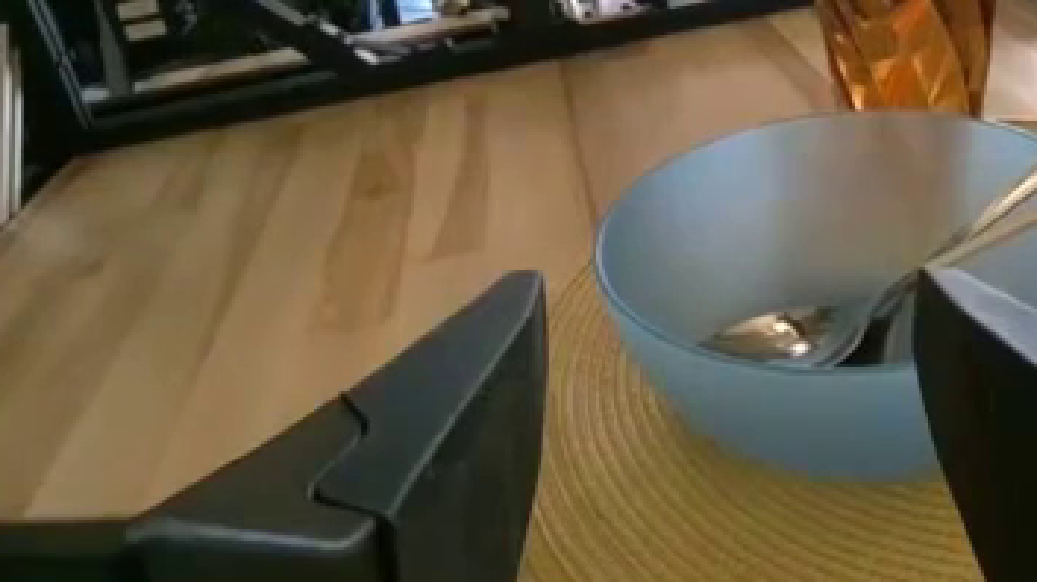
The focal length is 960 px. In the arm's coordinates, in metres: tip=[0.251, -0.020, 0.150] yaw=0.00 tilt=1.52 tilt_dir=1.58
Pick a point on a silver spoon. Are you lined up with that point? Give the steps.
Silver spoon: pixel (806, 336)
Spot straight below the gripper: below the image
Error right in the image ~ 0.014 m
Error up in the image ~ 0.212 m
Image right, in the arm's axes = (cos(yaw), sin(yaw)) = (cos(0.00), sin(0.00)) = (1.000, 0.000)
Image up, in the arm's axes = (-sin(yaw), cos(yaw)) = (0.000, 1.000)
Move = error right * image right + error up * image up = 0.014 * (1.000, 0.000) + 0.212 * (0.000, 1.000) = (0.014, 0.212) m
New position = tip + move = (0.251, -0.020) + (0.014, 0.212) = (0.265, 0.192) m
Distance to move = sqrt(0.014**2 + 0.212**2) = 0.212 m
Lined up (within 0.02 m)? 0.212 >= 0.02, so no
